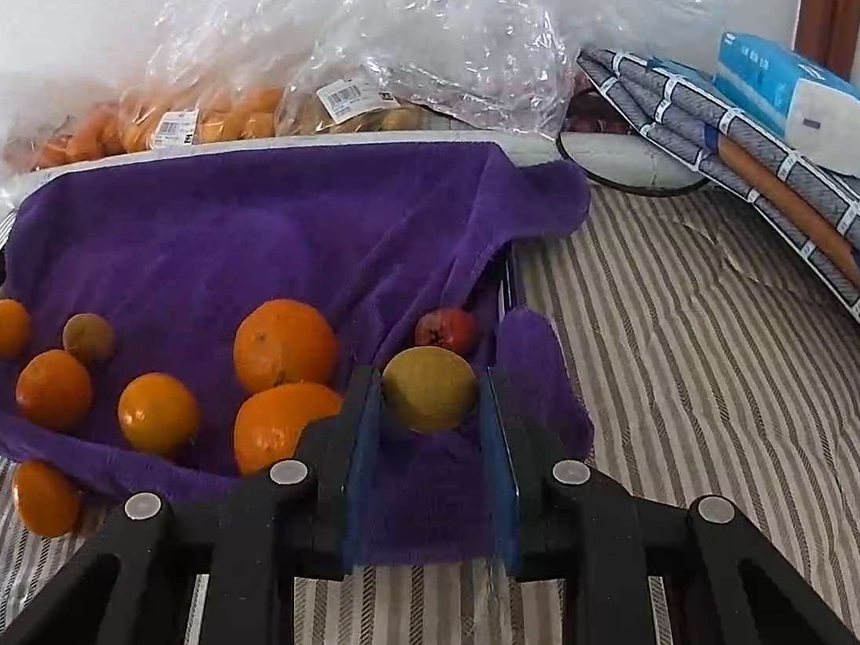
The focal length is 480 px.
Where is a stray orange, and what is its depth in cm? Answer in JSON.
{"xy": [45, 499], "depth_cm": 12.7}
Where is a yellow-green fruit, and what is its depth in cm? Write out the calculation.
Pixel: (430, 389)
Opposite edges: (429, 345), (429, 433)
Apparent size = 433 - 345 = 88 px
Real size ≈ 2.3 cm
Distance from the camera = focal length × real size / apparent size = 480 × 2.3 / 88 = 12.5 cm
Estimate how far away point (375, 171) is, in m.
0.28
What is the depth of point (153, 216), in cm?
28.6
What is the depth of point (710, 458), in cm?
15.4
